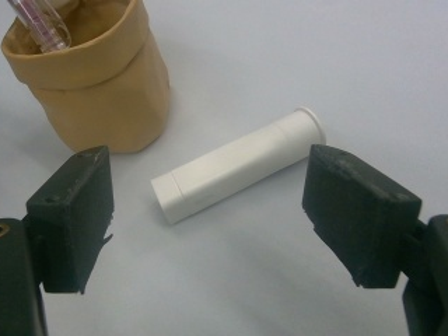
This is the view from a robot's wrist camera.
Operator: After flipping this image so left swaps with right, is the cup on the right or left?
Robot: right
Operator: Reading the picture like a line of English text, which of the short white tube or the cup would you reach last?
Robot: the short white tube
